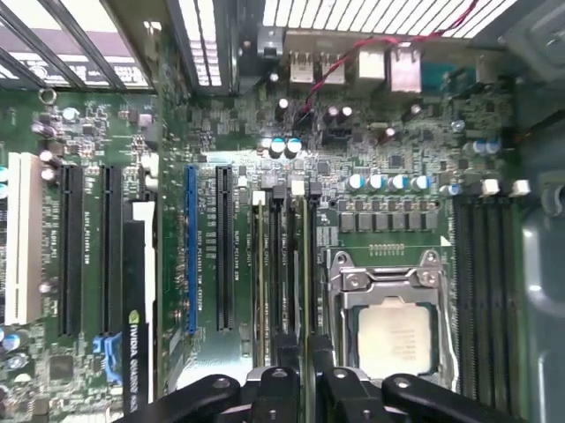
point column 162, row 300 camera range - 127 millimeters.
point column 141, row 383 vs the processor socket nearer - Point column 141, row 383.
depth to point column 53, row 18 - 130 millimeters.
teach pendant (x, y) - No teach pendant in this image.
